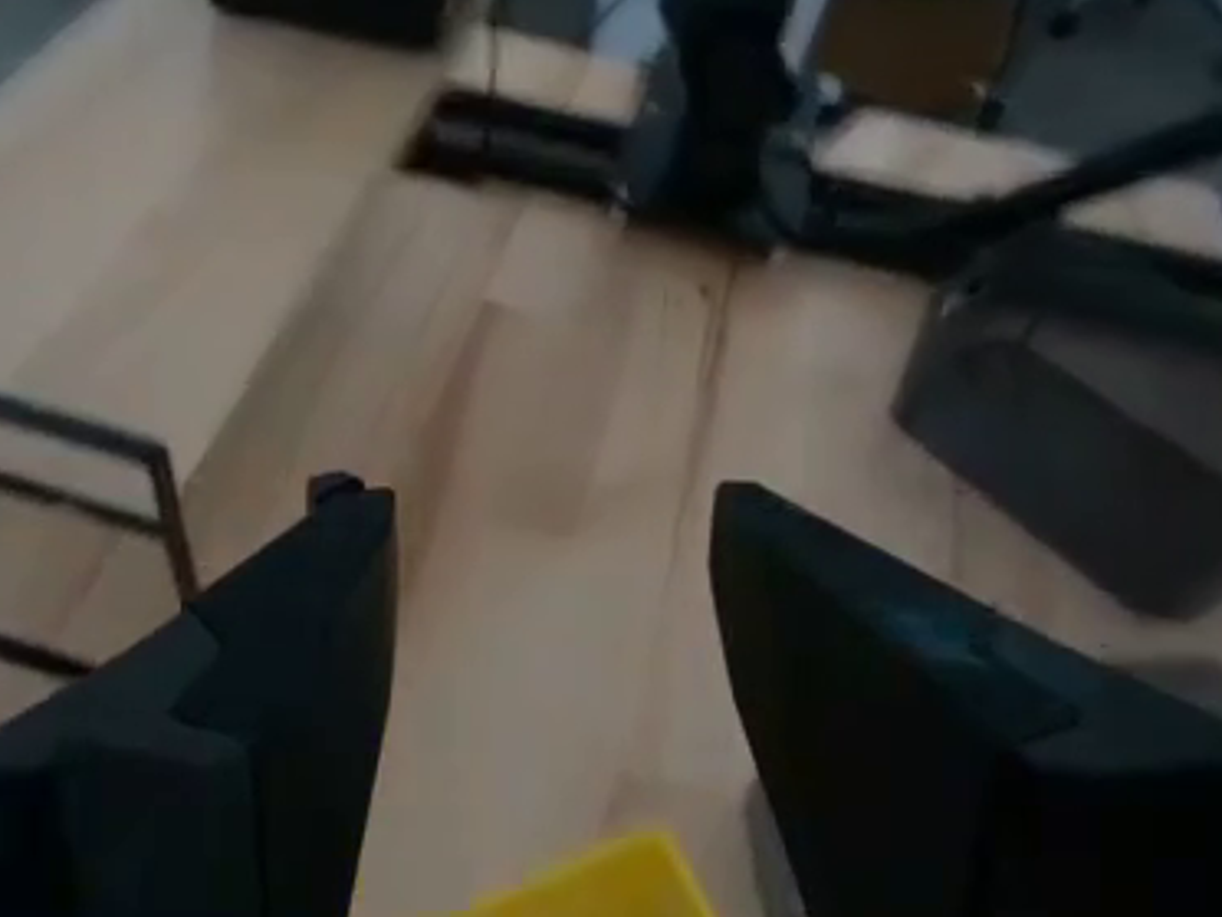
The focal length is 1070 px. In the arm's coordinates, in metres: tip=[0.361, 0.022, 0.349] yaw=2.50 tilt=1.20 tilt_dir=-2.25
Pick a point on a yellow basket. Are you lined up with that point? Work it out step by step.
Yellow basket: at (619, 892)
Where the gripper would land if lowered vertically: below the picture
Error right in the picture: about 0.066 m
Error up in the picture: about 0.093 m
Picture right, in the arm's axes = (cos(yaw), sin(yaw)) = (cos(2.50), sin(2.50)) = (-0.801, 0.598)
Picture up, in the arm's axes = (-sin(yaw), cos(yaw)) = (-0.598, -0.801)
Move = error right * picture right + error up * picture up = 0.066 * (-0.801, 0.598) + 0.093 * (-0.598, -0.801) = (-0.108, -0.035) m
Goal = tip + move = (0.361, 0.022) + (-0.108, -0.035) = (0.253, -0.013) m
Length of the move = sqrt((-0.108)^2 + (-0.035)^2) = 0.114 m
Lined up (within 0.02 m)? 0.114 >= 0.02, so no
